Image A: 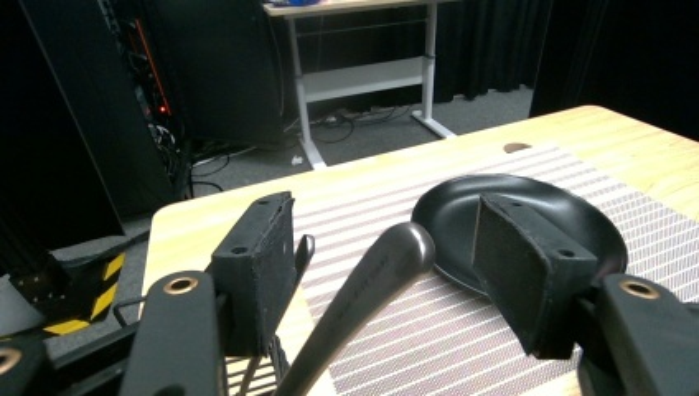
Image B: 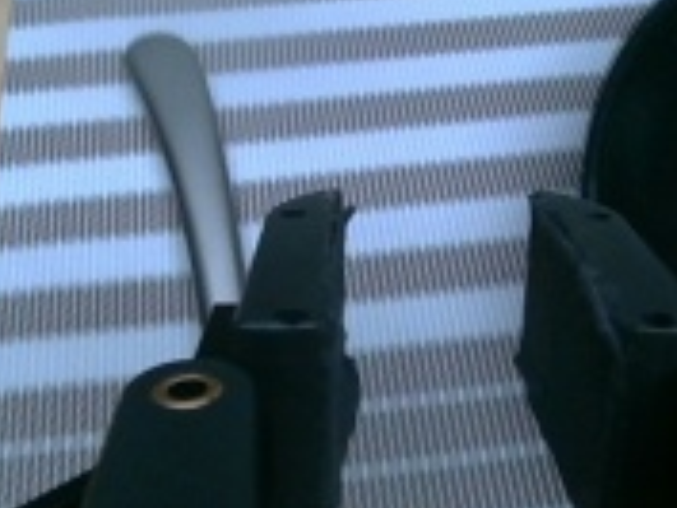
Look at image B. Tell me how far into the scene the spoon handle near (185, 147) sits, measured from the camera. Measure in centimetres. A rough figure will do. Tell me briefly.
The camera is 20 centimetres from the spoon handle near (185, 147).
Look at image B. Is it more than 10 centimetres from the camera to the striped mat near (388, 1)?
yes
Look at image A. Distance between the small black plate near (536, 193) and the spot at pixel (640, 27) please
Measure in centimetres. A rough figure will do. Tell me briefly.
Approximately 130 centimetres.
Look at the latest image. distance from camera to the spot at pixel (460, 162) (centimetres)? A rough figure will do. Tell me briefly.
I'd estimate 20 centimetres.
